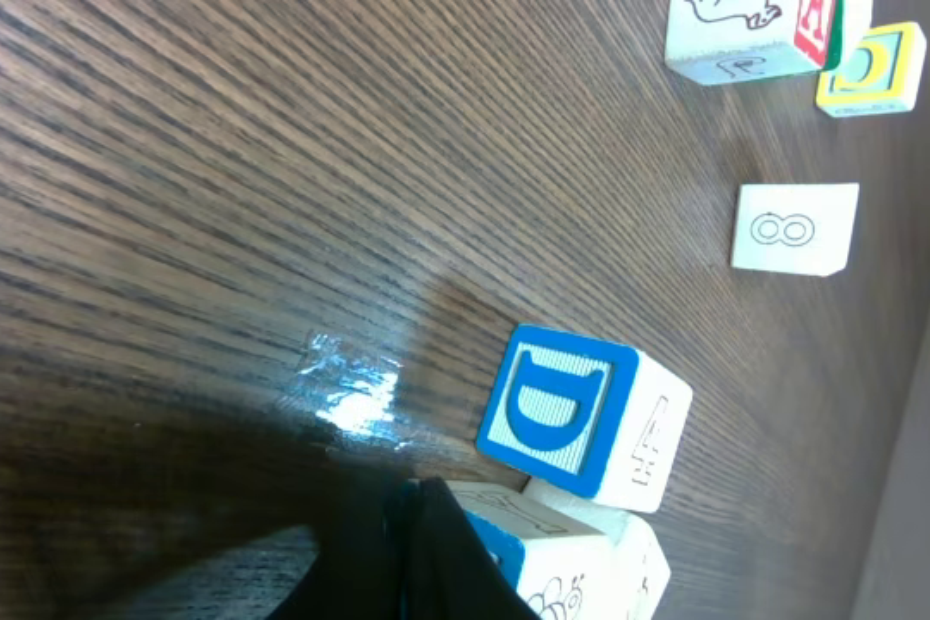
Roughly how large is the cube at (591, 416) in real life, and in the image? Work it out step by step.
True size ≈ 4.0 cm
Opposite edges: (494, 384), (677, 445)
Size in the image = √((677 − 494)² + (445 − 384)²) = 193 px
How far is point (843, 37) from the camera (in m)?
0.16
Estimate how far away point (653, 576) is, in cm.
12.4
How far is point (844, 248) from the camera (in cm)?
19.0
